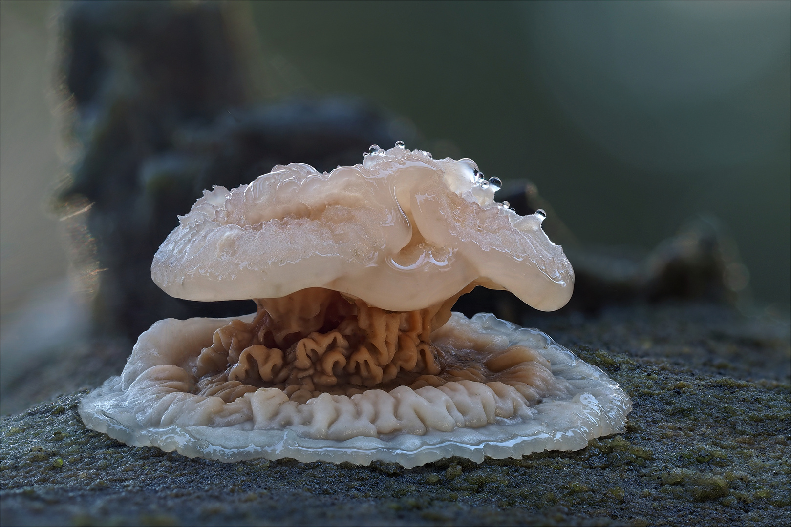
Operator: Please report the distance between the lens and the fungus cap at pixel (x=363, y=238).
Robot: 54 mm
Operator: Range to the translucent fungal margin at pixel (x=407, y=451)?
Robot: 51 mm
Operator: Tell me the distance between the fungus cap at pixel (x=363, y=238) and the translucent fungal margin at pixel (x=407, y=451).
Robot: 15 mm
